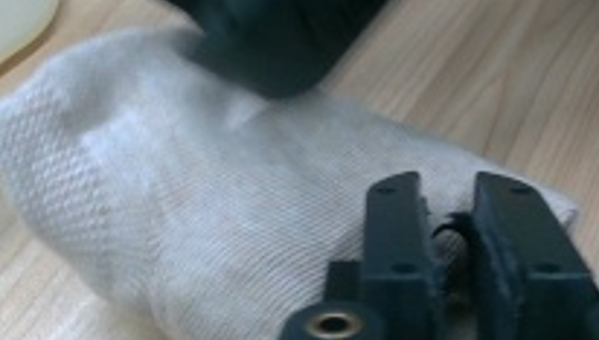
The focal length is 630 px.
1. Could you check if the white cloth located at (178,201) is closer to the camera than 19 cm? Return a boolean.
True
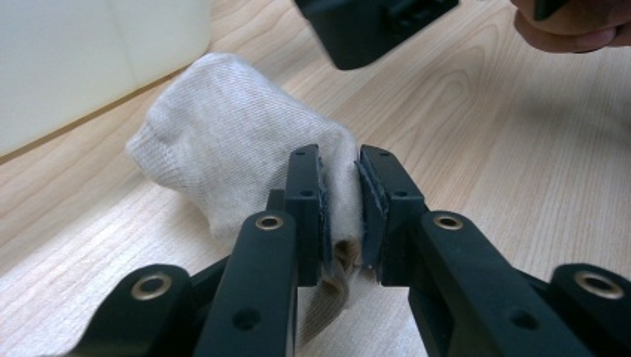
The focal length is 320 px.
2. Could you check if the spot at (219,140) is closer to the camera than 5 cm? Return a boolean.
False
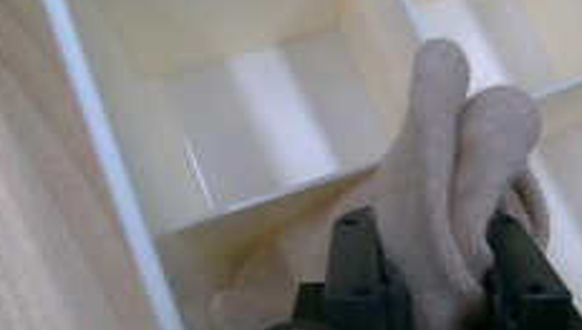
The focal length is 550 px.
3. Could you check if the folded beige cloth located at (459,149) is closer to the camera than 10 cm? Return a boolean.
True
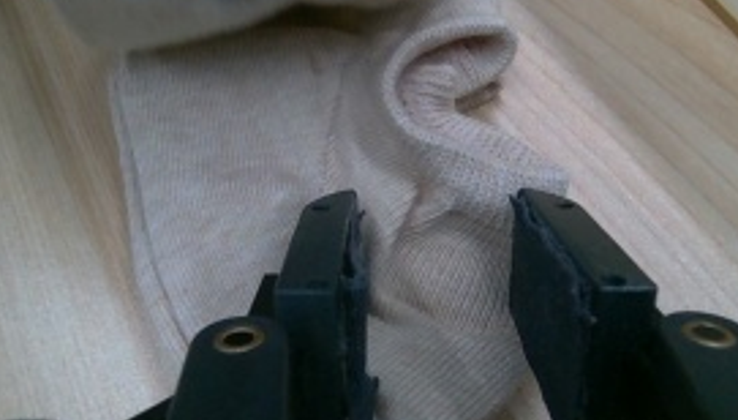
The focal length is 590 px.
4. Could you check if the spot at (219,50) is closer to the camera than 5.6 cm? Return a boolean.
False
